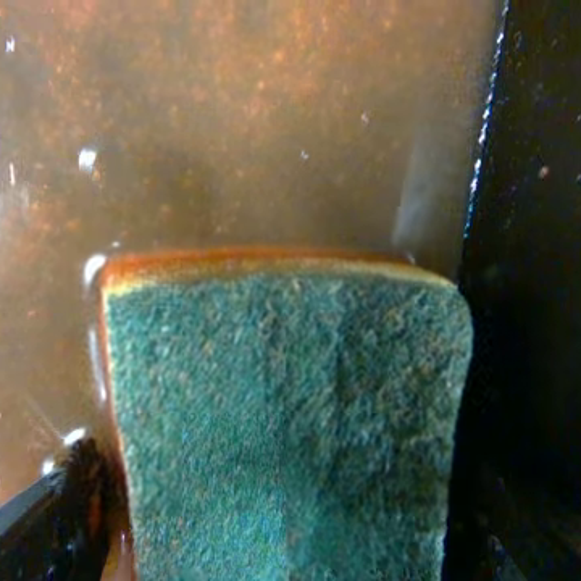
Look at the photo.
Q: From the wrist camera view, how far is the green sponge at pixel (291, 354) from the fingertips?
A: roughly 0.028 meters
